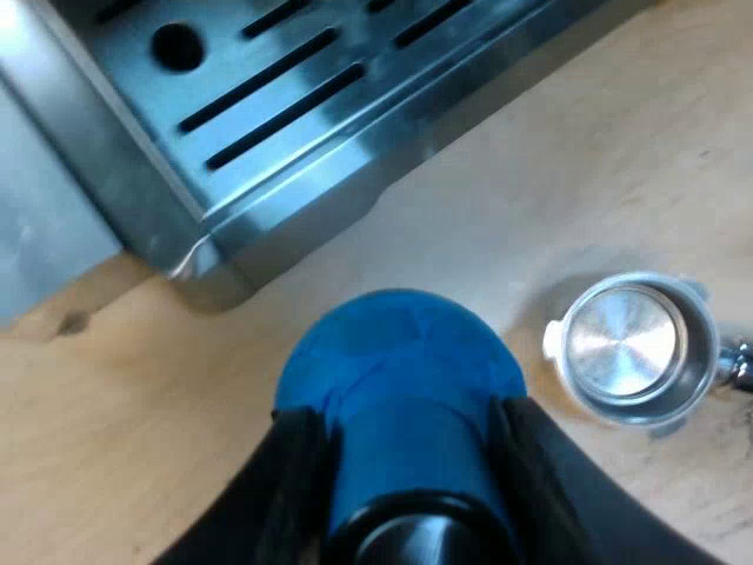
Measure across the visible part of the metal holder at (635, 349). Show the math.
Real span ≈ 5.9 cm
Opposite edges: (588, 410), (709, 305)
Apparent span = √((709 − 588)² + (410 − 305)²) = 160 px
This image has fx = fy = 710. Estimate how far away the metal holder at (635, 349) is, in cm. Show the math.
Distance from the camera = focal length × real span ÷ apparent span = 710 × 5.9 ÷ 160 = 26.2 cm
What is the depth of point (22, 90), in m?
0.245
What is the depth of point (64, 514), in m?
0.278
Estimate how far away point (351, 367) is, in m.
0.127
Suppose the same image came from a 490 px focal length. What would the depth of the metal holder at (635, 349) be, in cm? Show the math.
Distance from the camera = focal length × real span ÷ apparent span = 490 × 5.9 ÷ 160 = 18.1 cm
